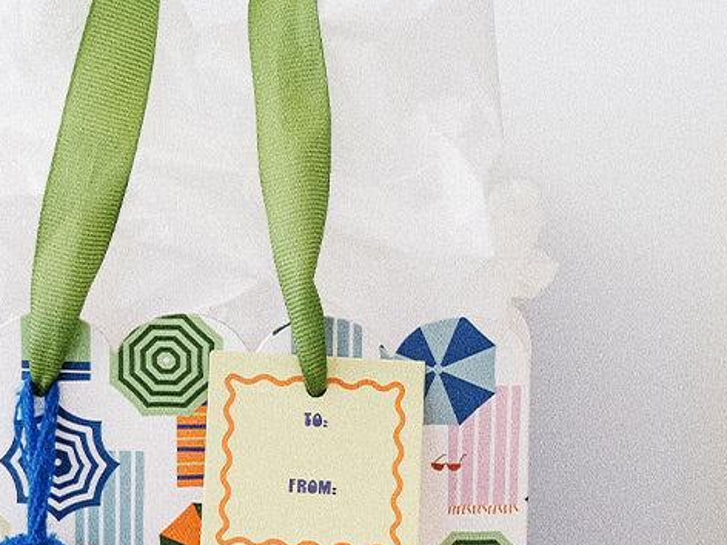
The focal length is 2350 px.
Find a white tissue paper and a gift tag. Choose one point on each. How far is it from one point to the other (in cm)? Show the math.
White tissue paper: at (193, 148), depth ≈ 55.8 cm
Gift tag: at (313, 462), depth ≈ 54.0 cm
Gap in the image plane ≈ 7.9 cm
Depth gap = 55.8 − 54.0 = 1.8 cm
Straight-line distance = √(gap in the image plane² + depth gap²) = √(7.9² + 1.8²) = 8.1 cm
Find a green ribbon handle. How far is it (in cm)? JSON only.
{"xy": [125, 93], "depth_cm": 54.1}
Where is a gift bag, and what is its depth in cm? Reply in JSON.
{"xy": [191, 504], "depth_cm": 54.7}
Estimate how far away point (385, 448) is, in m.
0.538
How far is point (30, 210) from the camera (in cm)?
55.0
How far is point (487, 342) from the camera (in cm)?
54.2
